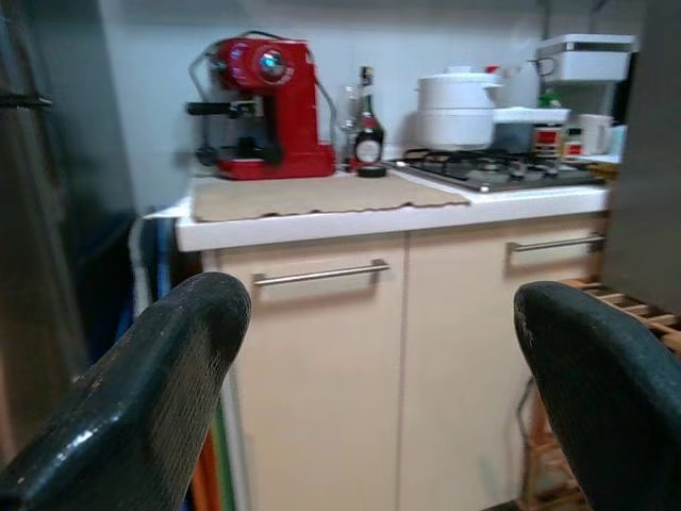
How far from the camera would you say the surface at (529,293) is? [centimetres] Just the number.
9.8

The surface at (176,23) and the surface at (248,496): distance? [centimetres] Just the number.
101.1

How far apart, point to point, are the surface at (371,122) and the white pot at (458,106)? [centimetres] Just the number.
21.1

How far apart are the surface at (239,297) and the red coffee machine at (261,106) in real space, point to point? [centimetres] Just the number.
95.2

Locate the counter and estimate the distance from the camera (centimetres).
(319,224), 63.4 centimeters

